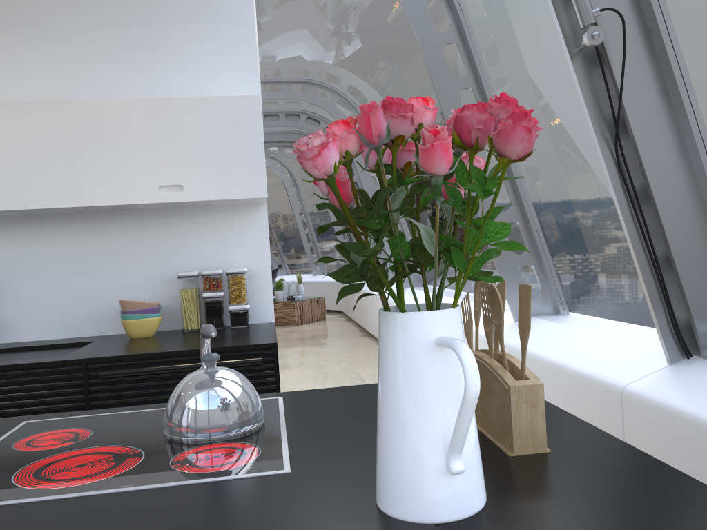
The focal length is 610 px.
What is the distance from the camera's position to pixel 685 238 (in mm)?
2305

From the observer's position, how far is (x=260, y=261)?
3410 millimetres

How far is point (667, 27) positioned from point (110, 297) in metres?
2.87

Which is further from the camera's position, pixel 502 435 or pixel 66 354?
pixel 66 354

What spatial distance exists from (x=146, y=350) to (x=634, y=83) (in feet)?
7.30

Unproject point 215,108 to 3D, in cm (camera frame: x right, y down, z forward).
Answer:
(-68, -78, 303)

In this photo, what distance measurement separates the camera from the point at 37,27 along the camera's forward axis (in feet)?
10.6

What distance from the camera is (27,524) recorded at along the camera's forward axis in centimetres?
91

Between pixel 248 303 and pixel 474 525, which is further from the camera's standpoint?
pixel 248 303

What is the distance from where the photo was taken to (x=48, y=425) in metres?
1.47

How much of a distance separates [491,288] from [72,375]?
6.57 feet

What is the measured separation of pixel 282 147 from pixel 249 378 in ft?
30.2

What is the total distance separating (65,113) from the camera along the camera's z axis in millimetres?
2929

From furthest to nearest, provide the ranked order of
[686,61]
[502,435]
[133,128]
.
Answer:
1. [133,128]
2. [686,61]
3. [502,435]

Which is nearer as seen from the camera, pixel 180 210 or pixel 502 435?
pixel 502 435

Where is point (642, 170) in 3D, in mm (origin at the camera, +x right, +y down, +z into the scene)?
(1083, -353, 2295)

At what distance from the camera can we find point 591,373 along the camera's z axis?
2637mm

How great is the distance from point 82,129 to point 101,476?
90.0 inches

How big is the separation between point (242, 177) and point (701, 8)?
2.03m

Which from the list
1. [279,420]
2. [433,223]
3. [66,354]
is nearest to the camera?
[433,223]

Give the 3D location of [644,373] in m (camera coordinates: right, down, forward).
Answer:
(1.15, 0.43, 2.43)

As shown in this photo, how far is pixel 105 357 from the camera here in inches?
99.2

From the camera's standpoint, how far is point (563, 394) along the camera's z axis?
2869mm
